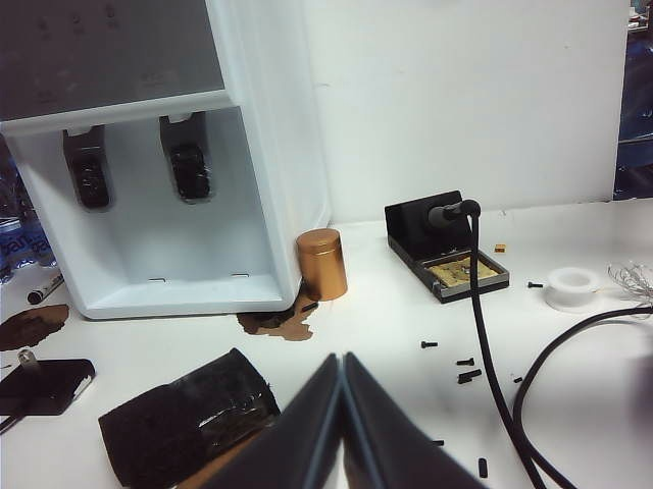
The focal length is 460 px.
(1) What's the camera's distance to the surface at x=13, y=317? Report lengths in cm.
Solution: 55.0 centimeters
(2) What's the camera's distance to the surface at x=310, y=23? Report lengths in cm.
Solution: 62.1 centimeters
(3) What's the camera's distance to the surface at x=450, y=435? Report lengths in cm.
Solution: 30.4 centimeters
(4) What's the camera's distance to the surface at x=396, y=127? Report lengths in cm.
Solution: 66.5 centimeters
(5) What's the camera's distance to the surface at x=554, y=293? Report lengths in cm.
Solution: 41.4 centimeters
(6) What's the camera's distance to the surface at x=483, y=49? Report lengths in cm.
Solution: 60.2 centimeters
